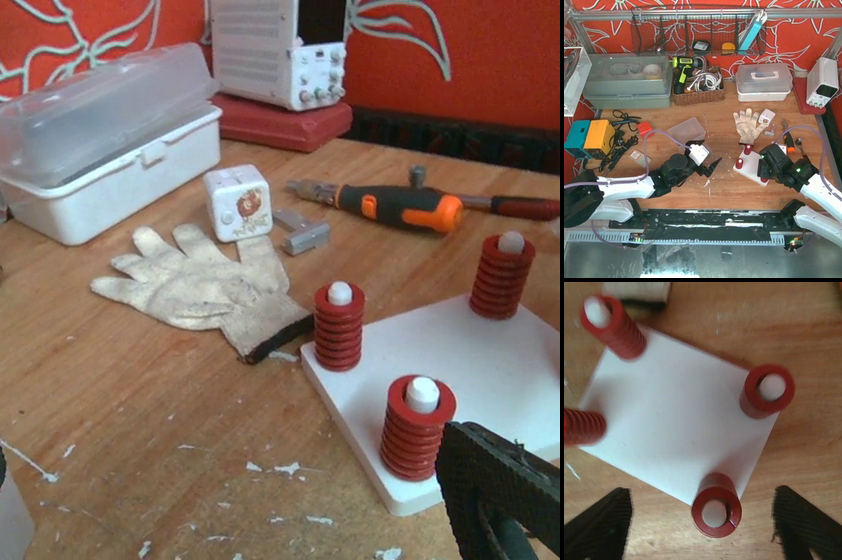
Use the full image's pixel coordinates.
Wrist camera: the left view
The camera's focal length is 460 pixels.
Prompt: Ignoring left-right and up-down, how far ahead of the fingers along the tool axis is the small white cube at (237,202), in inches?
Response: 13.8 inches

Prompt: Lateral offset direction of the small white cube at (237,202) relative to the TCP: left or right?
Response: right

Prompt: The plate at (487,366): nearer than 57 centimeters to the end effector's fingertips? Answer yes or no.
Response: yes

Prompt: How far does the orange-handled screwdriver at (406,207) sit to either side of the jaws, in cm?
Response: 17.2 centimeters right

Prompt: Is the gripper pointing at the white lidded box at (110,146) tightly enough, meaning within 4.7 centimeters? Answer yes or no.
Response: no

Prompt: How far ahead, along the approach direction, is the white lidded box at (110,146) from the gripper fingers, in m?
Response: 0.417 meters

